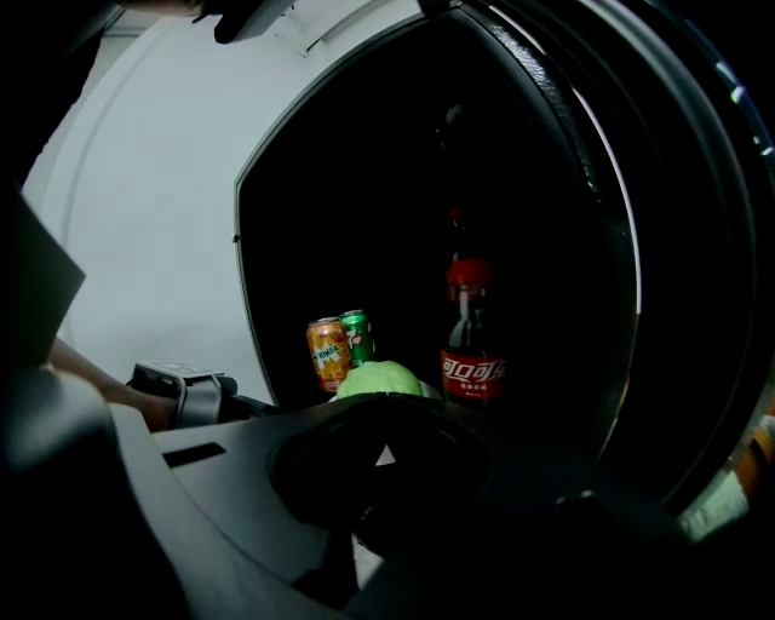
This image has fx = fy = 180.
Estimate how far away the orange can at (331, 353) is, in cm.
27.5
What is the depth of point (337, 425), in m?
0.067
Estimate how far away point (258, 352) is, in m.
0.229
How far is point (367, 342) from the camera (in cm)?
32.0
